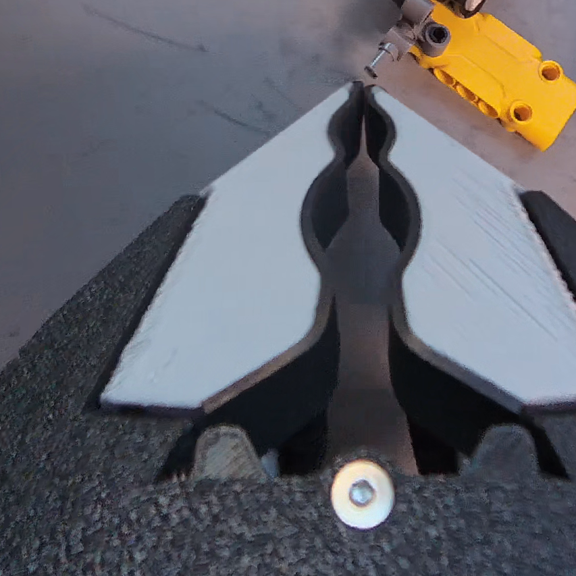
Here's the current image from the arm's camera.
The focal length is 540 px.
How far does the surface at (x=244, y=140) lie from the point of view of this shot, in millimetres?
152 millimetres
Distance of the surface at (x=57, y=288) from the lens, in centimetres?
15.4 centimetres
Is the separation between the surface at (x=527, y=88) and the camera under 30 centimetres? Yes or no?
yes
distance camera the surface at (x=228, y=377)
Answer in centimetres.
7.3 centimetres
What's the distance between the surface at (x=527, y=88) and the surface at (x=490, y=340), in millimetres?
102 millimetres
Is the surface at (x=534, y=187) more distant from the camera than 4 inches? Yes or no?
yes
